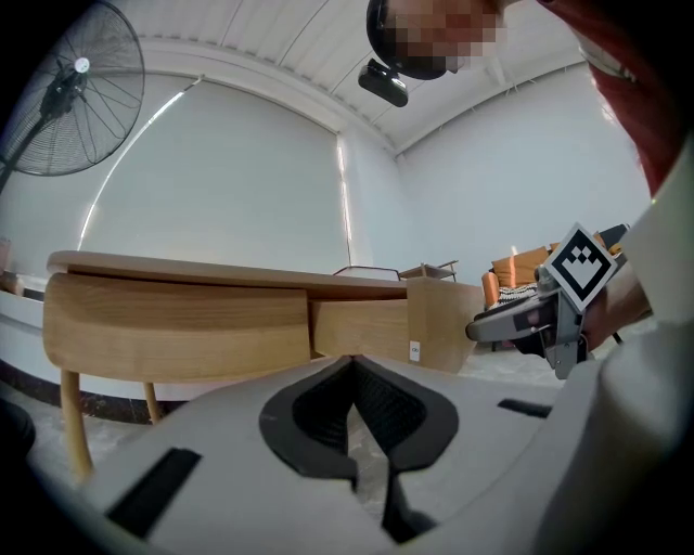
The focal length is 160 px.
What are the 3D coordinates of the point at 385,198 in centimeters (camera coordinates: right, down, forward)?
(39.6, -80.9, 162.7)

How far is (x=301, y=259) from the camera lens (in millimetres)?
1036

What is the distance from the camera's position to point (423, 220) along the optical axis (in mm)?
1982

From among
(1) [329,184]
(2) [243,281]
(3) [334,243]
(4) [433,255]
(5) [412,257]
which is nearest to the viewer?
(2) [243,281]

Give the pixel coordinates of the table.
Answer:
(172,319)

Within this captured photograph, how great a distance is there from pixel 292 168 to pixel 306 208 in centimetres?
38.8

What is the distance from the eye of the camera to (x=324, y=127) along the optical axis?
1.607m

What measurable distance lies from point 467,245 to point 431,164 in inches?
51.08

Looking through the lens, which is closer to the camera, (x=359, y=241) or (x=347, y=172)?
(x=359, y=241)

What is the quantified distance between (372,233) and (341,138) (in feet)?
4.827

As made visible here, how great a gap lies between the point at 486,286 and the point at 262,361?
1276 millimetres

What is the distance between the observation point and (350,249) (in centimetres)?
136.6

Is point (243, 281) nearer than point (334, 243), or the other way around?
point (243, 281)

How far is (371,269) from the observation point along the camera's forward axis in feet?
1.344

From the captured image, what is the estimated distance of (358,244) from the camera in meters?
1.318

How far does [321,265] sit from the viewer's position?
44.44 inches

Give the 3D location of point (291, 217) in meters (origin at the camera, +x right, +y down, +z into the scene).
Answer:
(-0.386, -0.395, 1.053)

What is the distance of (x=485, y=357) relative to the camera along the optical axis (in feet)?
2.788
